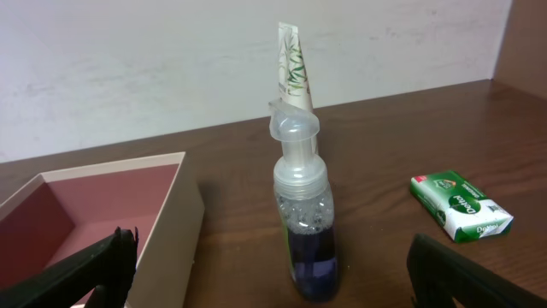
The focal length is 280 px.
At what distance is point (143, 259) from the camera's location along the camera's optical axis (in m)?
0.200

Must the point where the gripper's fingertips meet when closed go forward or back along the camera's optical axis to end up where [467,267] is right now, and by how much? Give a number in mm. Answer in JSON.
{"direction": "back", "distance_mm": 25}

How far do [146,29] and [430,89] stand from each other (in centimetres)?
60.1

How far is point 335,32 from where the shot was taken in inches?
20.98

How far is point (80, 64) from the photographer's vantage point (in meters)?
0.512

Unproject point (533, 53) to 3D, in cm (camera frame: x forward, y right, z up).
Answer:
(52.3, 49.9, 18.8)

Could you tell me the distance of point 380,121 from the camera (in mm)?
531

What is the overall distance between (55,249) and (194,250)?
0.609 feet

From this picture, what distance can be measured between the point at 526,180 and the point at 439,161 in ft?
0.318

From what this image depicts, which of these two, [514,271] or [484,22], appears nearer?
[514,271]

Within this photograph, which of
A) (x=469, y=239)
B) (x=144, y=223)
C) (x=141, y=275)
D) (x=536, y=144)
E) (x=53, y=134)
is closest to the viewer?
(x=141, y=275)

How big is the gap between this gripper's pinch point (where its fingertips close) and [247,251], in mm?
230

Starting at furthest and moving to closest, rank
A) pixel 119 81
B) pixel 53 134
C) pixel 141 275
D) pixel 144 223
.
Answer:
pixel 53 134, pixel 119 81, pixel 144 223, pixel 141 275

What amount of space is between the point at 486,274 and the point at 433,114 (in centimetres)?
53.9

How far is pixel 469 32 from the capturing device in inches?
22.13

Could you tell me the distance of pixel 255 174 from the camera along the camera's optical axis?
1.429ft

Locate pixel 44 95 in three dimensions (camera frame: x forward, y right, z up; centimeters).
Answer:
(53.5, -44.2, 11.2)

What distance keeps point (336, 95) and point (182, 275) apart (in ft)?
1.544

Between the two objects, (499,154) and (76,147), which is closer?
(499,154)

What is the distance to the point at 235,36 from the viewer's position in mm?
512

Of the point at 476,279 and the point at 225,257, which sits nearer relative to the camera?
the point at 476,279

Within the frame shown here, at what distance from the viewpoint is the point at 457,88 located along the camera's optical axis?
2.011ft

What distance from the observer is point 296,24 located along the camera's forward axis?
0.516 m

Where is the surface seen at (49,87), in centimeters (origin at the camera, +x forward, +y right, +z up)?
(52.8, -42.7, 12.5)

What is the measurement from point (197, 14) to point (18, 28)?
306 millimetres

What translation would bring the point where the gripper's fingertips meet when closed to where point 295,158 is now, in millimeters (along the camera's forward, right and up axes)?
(98, 17, 31)

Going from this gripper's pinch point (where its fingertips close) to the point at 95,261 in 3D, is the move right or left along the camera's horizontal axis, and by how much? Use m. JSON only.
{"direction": "left", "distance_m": 0.047}
